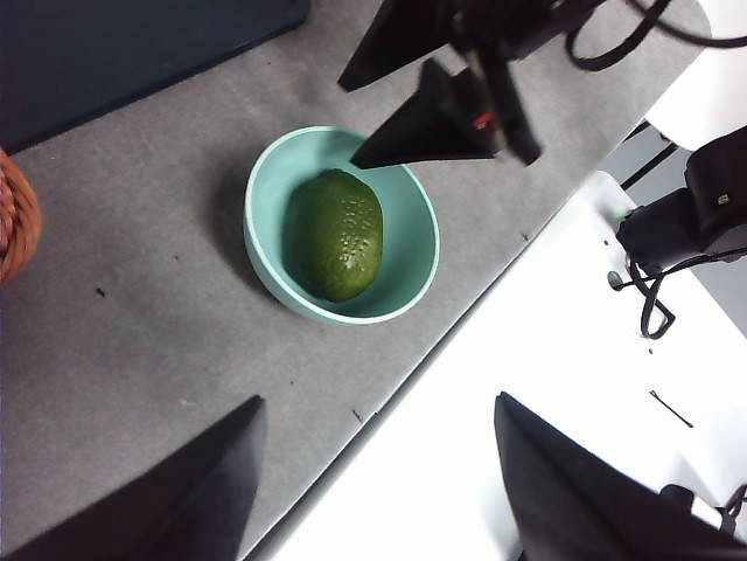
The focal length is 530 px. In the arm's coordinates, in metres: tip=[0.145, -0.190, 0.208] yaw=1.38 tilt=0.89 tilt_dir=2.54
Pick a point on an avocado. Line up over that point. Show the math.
Avocado: at (336, 233)
Spot straight below the gripper: (227, 476)
Error right in the image ~ 0.036 m
Error up in the image ~ 0.128 m
Image right, in the arm's axes = (cos(yaw), sin(yaw)) = (cos(1.38), sin(1.38)) = (0.190, 0.982)
Image up, in the arm's axes = (-sin(yaw), cos(yaw)) = (-0.982, 0.190)
Move = error right * image right + error up * image up = 0.036 * (0.190, 0.982) + 0.128 * (-0.982, 0.190) = (-0.119, 0.060) m
New position = tip + move = (0.145, -0.190) + (-0.119, 0.060) = (0.026, -0.130) m
Length of the move = sqrt((-0.119)**2 + 0.060**2) = 0.133 m
Already lined up (within 0.02 m)? 0.133 >= 0.02, so no
